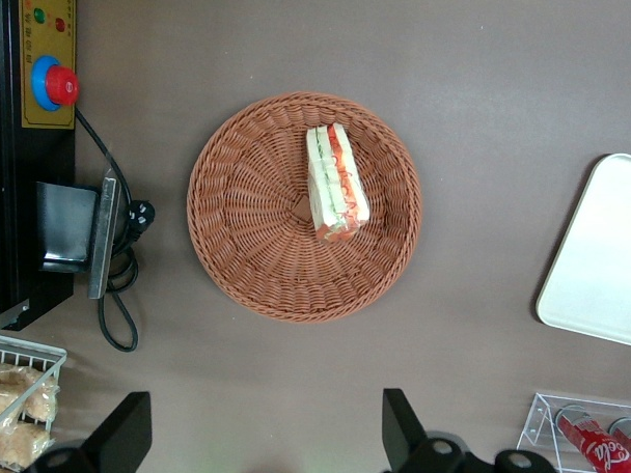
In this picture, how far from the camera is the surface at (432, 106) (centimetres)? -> 52.5 centimetres.
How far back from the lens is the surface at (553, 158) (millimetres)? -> 544 millimetres.
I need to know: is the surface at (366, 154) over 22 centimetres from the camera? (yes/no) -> Yes.
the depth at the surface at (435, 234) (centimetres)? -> 56.7 centimetres.
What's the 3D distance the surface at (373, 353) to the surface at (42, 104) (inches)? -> 20.8 inches.
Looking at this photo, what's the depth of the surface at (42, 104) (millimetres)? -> 439 millimetres.
